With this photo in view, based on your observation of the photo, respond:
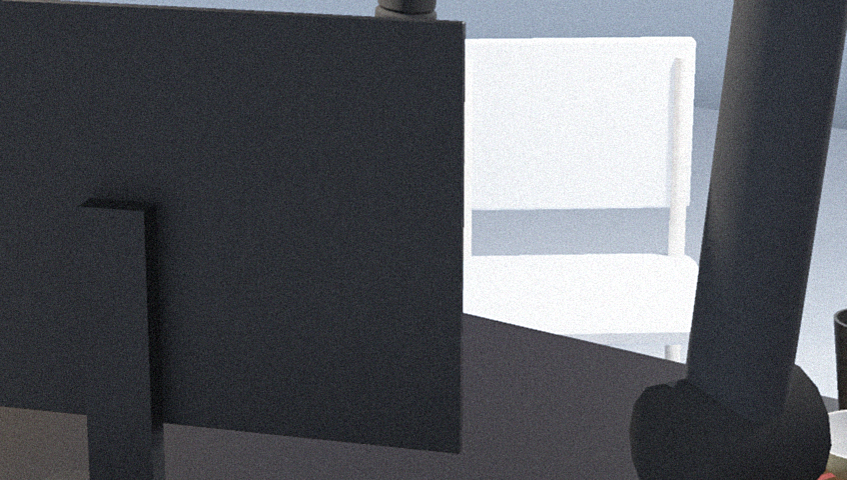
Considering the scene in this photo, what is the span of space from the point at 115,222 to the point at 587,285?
204.7 centimetres

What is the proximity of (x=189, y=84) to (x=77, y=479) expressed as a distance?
15.60 inches

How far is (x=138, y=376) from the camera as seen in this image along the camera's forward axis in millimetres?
1673

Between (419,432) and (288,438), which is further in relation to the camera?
(288,438)

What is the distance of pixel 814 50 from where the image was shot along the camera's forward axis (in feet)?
4.667

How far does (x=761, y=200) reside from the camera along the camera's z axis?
1463mm

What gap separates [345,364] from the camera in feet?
5.420

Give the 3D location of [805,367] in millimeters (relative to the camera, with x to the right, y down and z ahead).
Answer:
(823, 274, 4589)

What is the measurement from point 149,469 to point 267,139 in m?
0.287

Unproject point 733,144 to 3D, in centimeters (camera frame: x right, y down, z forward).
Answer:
(21.3, -6.5, 146.2)

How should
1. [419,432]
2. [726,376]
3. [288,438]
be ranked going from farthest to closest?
[288,438] > [419,432] > [726,376]

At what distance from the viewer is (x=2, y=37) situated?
5.424 ft

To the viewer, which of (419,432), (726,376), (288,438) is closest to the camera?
(726,376)

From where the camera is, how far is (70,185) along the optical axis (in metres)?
1.673

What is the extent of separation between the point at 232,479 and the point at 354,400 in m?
0.234

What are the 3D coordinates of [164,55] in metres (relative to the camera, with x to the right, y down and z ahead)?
(-0.197, -0.140, 1.622)

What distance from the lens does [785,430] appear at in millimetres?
1539

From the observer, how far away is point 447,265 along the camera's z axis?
5.273ft

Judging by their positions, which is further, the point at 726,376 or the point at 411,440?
the point at 411,440

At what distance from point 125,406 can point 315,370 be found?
156 mm

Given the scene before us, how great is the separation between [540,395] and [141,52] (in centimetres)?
60.9

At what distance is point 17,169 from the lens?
1.681m

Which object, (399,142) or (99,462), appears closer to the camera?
(399,142)
